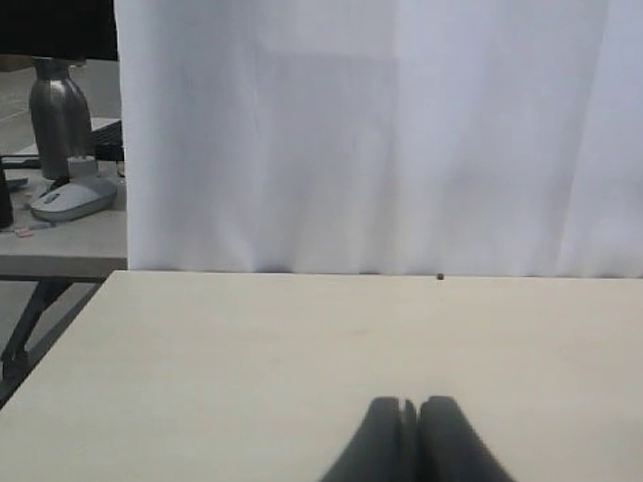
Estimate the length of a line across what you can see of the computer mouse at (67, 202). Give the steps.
True size ≈ 11.6 cm
Edges: (32, 214), (116, 186)
Size in the image = √((116 − 32)² + (214 − 186)²) = 89 px
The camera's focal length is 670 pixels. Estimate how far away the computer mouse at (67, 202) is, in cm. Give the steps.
Distance from the camera = focal length × true size ÷ size in the image = 670 × 11.6 ÷ 89 = 87.3 cm
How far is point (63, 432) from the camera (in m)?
0.44
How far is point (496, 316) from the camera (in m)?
0.62
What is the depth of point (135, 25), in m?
0.57
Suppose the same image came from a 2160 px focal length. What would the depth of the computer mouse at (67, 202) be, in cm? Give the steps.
Distance from the camera = focal length × true size ÷ size in the image = 2160 × 11.6 ÷ 89 = 281.5 cm
